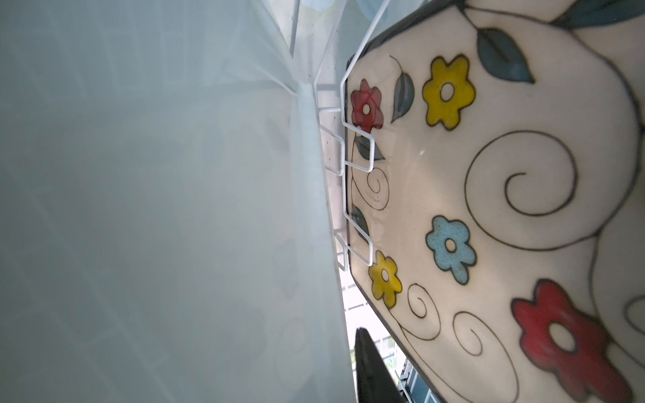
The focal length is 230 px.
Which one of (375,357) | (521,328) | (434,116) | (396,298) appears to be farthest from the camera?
(396,298)

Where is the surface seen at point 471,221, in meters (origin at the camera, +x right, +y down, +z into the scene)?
(0.076, 0.005, 0.120)

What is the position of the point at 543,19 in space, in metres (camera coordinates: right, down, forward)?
(0.074, -0.062, 0.079)

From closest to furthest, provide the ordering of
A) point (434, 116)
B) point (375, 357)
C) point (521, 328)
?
point (375, 357)
point (521, 328)
point (434, 116)

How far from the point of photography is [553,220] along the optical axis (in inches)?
3.43

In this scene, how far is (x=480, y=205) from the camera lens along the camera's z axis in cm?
11.4

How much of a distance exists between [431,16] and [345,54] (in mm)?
125

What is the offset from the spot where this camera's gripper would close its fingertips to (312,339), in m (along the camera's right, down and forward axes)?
(-0.007, 0.013, 0.027)

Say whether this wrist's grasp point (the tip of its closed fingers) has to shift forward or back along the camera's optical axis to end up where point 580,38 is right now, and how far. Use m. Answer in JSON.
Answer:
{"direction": "back", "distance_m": 0.022}

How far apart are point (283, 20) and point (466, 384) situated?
289mm

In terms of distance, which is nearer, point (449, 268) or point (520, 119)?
point (520, 119)

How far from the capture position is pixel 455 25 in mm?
106

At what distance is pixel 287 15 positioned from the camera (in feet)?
0.654

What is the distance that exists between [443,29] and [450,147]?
54 mm

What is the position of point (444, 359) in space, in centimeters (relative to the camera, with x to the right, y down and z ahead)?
(7.6, 9.2, 15.0)

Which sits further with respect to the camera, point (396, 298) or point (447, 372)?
point (396, 298)

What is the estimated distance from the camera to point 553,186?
0.086m

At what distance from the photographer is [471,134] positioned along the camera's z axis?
4.43 inches

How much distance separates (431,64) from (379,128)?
0.062m

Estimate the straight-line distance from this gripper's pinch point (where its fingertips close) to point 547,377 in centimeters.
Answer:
9.5

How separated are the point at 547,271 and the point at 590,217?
25 millimetres

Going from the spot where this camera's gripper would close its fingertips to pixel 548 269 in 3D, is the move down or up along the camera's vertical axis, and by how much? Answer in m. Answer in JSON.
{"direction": "up", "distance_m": 0.029}

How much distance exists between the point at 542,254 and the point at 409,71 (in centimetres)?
11.3

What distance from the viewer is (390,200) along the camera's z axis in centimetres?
18.5

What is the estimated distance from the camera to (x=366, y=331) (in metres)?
0.090

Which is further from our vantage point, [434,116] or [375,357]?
[434,116]

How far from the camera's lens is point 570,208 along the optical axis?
0.082 m
